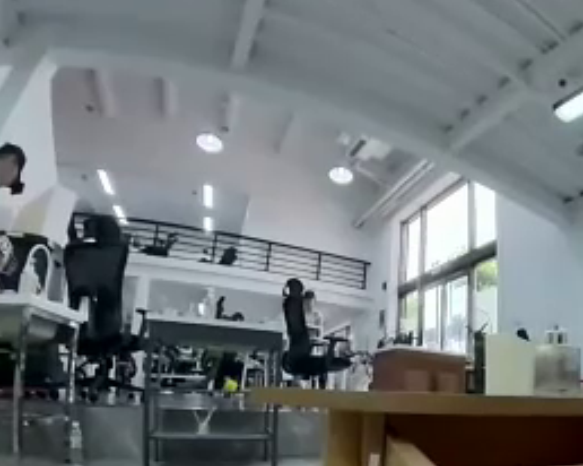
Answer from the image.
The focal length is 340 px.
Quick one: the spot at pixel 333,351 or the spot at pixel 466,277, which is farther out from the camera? the spot at pixel 466,277
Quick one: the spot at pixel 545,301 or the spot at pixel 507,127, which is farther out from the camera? the spot at pixel 545,301
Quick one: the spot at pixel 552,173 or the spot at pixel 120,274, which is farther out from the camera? the spot at pixel 552,173
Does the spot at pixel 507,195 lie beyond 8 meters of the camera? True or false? false
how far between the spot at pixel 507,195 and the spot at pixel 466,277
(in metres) 2.6 meters
